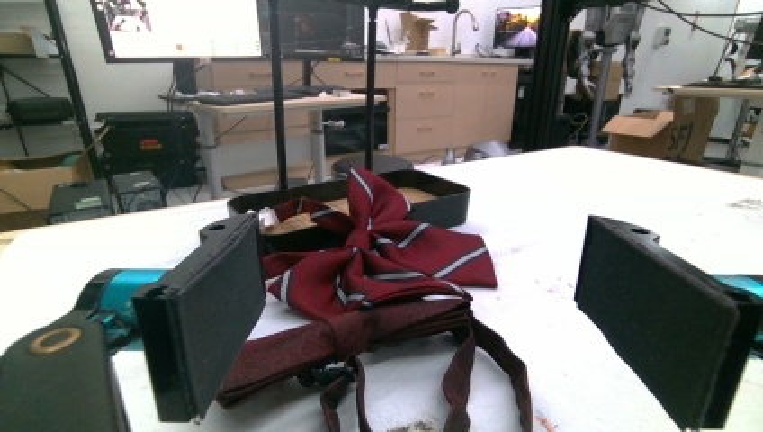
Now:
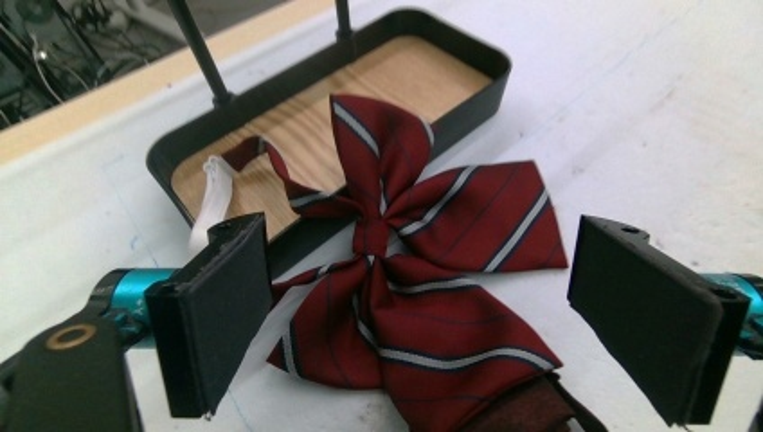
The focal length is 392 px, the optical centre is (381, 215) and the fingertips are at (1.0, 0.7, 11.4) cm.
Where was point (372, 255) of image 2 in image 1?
[356, 247]
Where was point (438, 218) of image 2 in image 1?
[406, 245]
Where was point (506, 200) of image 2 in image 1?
[454, 244]
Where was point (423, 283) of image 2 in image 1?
[388, 272]
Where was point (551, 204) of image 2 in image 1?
[489, 253]
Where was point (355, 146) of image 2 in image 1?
[358, 191]
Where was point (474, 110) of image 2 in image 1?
[444, 209]
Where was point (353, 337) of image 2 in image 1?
[332, 296]
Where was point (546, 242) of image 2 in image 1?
[482, 270]
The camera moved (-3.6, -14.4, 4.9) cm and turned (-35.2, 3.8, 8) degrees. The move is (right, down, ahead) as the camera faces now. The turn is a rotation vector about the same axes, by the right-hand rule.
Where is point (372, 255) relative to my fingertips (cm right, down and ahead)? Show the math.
Match in image 1: (356, 247)
Lens distortion: small
Corrected for the turn = (356, 247) rotated by (35.2, -3.8, -8) degrees = (309, -10)
Shift in y = -10 - 255 = -265 px
Pixels from centre = -10 - 215 = -225 px
Depth = (focal length * move down - pixels from centre * move ahead) / shift = (392 * (-14.4) - (-225) * 4.9) / (-265) = (-5644.8 - (-1102.5)) / (-265) = -4542.3 / (-265) = 17.1 cm
Right of the camera = (x - centre x) * depth / focal length = (372 - 381) * 17.1 / 392 = -0.4 cm
Down from the camera = (y - centre y) * depth / focal length = (255 - 215) * 17.1 / 392 = 1.7 cm
From the fingertips = (right, down, depth) - fingertips = (-0.4, 1.7, 17.1) - (1.0, 0.7, 11.4) = (-1.4, 1.0, 5.7) cm
Between the fingers? no
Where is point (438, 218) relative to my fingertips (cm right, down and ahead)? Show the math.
Match in image 1: (406, 245)
Lens distortion: small
Corrected for the turn = (406, 245) rotated by (35.2, -3.8, -8) degrees = (366, -21)
Shift in y = -21 - 218 = -239 px
Pixels from centre = -21 - 215 = -236 px
Depth = (focal length * move down - pixels from centre * move ahead) / shift = (392 * (-14.4) - (-236) * 4.9) / (-239) = (-5644.8 - (-1156.4)) / (-239) = -4488.4 / (-239) = 18.8 cm
Right of the camera = (x - centre x) * depth / focal length = (438 - 381) * 18.8 / 392 = 2.7 cm
Down from the camera = (y - centre y) * depth / focal length = (218 - 215) * 18.8 / 392 = 0.1 cm
From the fingertips = (right, down, depth) - fingertips = (2.7, 0.1, 18.8) - (1.0, 0.7, 11.4) = (1.7, -0.6, 7.4) cm
Between the fingers? no
